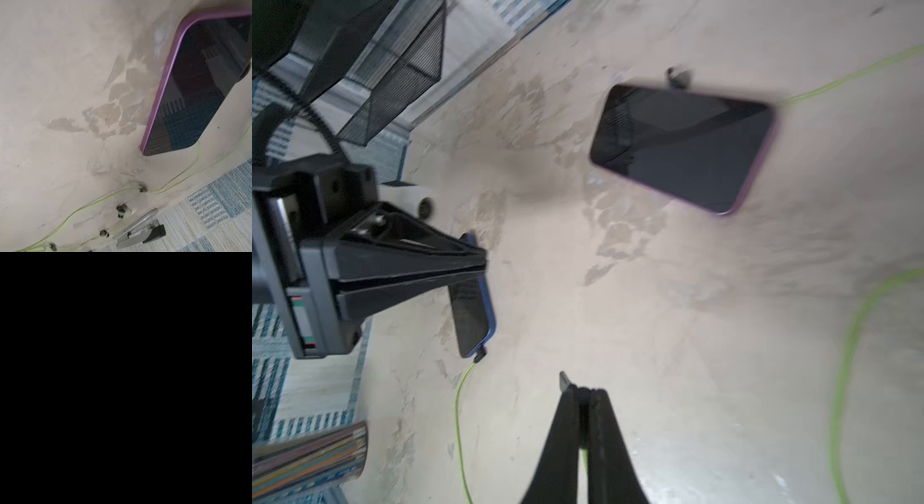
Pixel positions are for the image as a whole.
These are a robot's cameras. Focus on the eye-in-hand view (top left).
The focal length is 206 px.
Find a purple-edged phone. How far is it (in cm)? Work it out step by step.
Pixel: (208, 82)
Endpoints: (160, 153), (234, 8)
Size in pixels = √((234 - 160)² + (153 - 8)²) = 163 px
True size ≈ 14.7 cm
Depth = focal length · true size / size in pixels = 206 · 14.7 / 163 = 18.6 cm
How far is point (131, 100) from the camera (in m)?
0.167
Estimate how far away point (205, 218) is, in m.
0.577
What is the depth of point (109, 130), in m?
0.184
